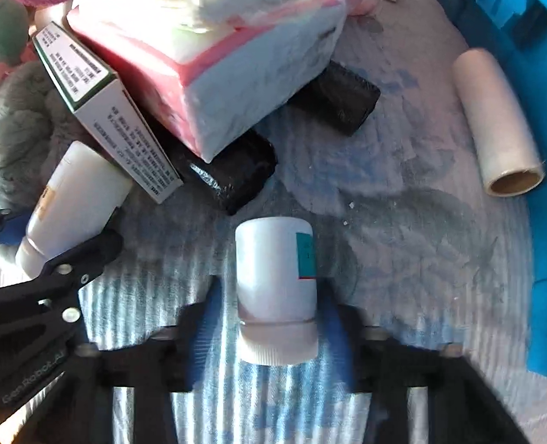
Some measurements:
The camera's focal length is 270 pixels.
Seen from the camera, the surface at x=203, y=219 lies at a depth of 5.7 inches.
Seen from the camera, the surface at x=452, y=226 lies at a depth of 6.0 inches.
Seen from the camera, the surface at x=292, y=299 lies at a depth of 4.0 inches.
